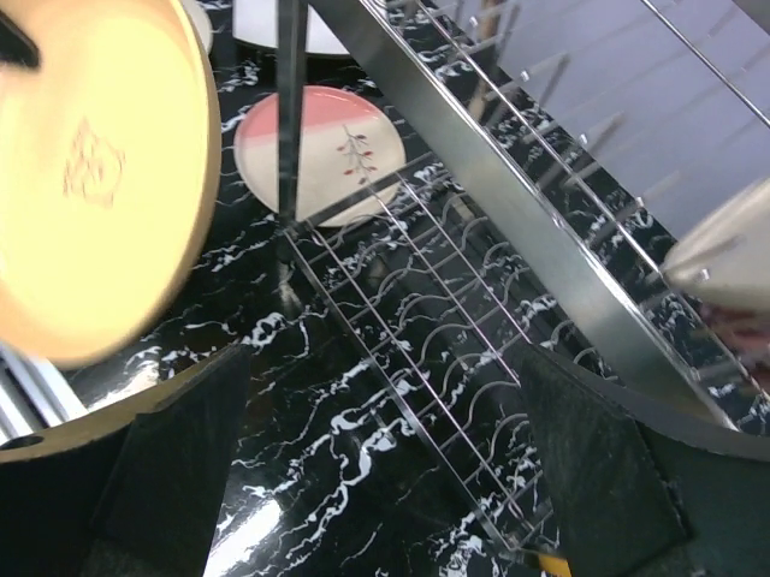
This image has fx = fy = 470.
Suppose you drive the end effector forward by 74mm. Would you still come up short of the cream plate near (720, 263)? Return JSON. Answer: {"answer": false}
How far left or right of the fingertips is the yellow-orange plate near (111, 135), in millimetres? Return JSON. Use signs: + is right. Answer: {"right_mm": -143}
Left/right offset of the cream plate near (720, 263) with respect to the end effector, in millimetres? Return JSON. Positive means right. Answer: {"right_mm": 119}
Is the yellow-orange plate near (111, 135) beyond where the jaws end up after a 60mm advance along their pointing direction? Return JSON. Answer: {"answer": true}
